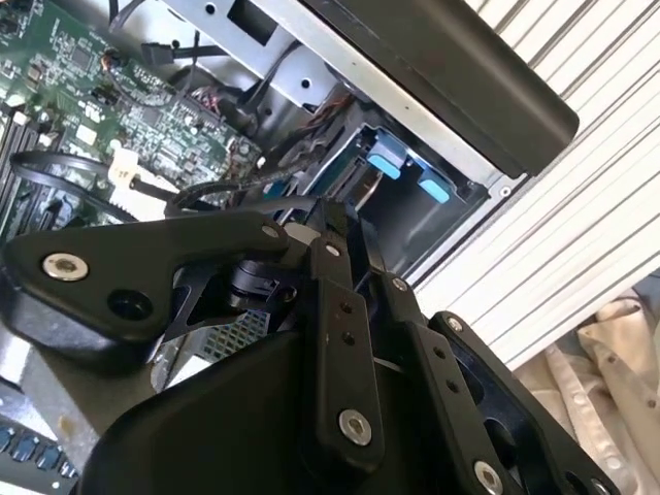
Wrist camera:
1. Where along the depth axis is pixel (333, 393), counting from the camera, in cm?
6.7
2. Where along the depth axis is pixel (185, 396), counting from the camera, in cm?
6.3
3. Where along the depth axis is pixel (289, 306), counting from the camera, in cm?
11.1
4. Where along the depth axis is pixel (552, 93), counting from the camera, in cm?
17.0
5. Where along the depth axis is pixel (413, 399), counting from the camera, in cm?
8.3
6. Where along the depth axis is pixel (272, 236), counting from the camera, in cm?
10.7
